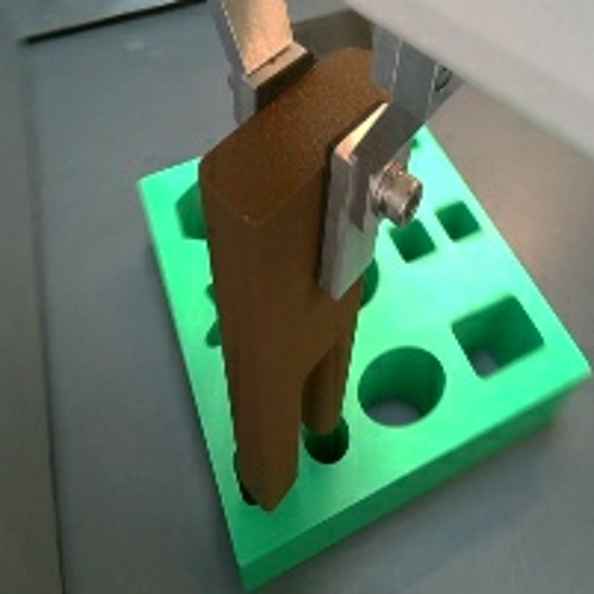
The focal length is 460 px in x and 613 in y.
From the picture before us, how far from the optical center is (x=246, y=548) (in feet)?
0.760

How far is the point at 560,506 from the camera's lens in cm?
30.1

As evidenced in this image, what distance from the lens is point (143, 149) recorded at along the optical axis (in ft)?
1.459

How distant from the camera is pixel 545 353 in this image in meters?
0.294

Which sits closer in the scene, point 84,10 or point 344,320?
point 344,320

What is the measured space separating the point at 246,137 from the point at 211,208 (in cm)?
1.8

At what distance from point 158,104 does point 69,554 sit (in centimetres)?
33.7

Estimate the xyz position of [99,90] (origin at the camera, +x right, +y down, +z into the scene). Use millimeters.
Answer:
(-209, -164, 485)

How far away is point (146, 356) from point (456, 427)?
0.712 ft

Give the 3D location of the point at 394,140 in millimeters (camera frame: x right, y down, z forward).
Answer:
(24, -28, 115)

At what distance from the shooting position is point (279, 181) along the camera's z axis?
0.121 m

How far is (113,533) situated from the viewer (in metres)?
0.279

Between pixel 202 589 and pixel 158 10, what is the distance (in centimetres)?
50.2

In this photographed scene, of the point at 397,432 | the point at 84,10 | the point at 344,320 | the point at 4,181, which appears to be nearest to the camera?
the point at 344,320

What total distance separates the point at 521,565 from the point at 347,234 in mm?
239

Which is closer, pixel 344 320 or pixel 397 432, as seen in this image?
pixel 344 320

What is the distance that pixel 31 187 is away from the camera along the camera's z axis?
409 mm

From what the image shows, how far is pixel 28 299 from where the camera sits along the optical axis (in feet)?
1.108

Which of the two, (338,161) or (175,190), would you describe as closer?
(338,161)

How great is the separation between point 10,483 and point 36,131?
0.295 meters

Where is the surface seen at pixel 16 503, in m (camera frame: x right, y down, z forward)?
(-0.163, 0.090, 0.257)

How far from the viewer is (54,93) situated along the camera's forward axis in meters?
0.481

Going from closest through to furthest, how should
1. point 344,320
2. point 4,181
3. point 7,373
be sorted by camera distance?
point 344,320
point 7,373
point 4,181
